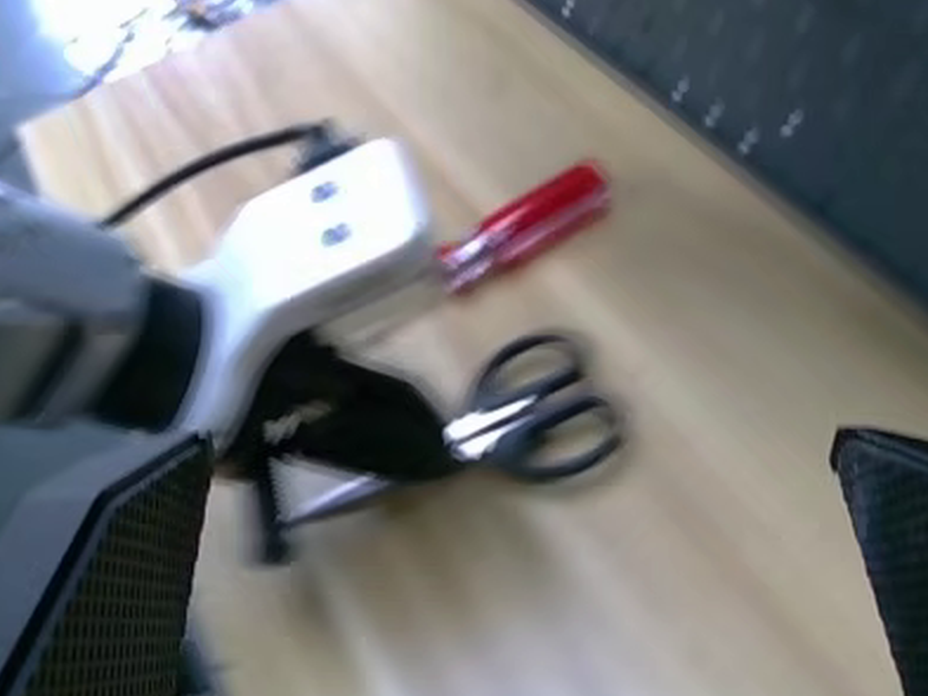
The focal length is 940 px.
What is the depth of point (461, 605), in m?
0.325
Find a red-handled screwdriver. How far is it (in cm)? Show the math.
Pixel: (570, 201)
Endpoints: (447, 273), (606, 180)
Span in the image = √((606 − 447)² + (273 − 180)²) = 184 px
Physical span ≈ 8.3 cm
Distance = focal length × physical span / span in the image = 940 × 8.3 / 184 = 42.4 cm
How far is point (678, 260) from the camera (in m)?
0.391
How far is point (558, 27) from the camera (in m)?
0.509
